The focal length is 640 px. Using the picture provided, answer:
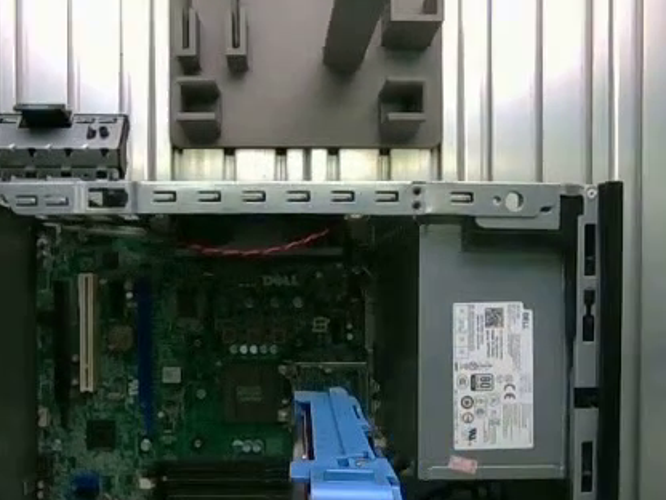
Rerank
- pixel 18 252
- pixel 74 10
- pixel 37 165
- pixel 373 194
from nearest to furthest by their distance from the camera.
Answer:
pixel 373 194 → pixel 37 165 → pixel 18 252 → pixel 74 10

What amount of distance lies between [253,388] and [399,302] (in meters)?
0.142

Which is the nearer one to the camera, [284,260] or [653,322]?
[284,260]

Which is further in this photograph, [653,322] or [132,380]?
[653,322]

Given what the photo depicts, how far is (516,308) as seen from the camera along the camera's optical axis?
1.104 ft

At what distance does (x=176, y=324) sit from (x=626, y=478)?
1.209 ft

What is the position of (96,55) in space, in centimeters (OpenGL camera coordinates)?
(-18.0, 14.7, -48.4)

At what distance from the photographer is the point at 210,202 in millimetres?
312

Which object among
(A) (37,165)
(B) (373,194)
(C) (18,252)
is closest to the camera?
(B) (373,194)

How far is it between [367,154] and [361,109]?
0.110ft

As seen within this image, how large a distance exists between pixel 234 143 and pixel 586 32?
0.937ft

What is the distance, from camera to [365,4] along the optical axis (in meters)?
0.387

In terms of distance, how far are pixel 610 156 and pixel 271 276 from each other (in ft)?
0.916

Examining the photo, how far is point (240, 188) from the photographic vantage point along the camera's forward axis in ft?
1.030

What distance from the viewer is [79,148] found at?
0.346 m

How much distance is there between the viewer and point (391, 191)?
32.0cm

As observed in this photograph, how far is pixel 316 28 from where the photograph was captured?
49.2cm

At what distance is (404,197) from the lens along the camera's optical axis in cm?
32.0

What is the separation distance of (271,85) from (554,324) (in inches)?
10.78

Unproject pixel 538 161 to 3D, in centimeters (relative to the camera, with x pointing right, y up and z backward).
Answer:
(15.8, 6.7, -50.6)

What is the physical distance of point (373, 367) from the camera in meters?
0.459

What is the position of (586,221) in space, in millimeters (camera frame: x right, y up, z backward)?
(129, 14, -333)

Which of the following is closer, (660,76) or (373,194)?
(373,194)
